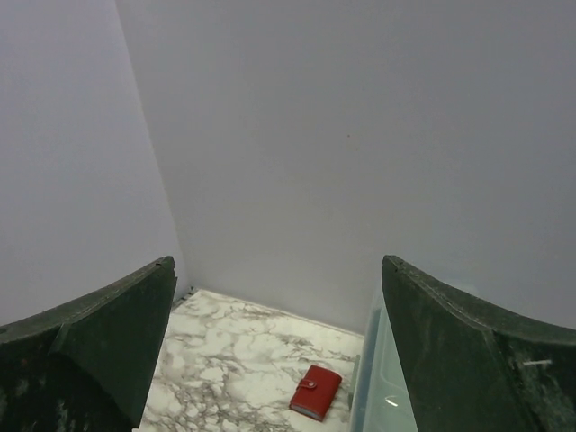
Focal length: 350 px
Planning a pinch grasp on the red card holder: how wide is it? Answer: 2.9 inches
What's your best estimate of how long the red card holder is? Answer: 4.2 inches
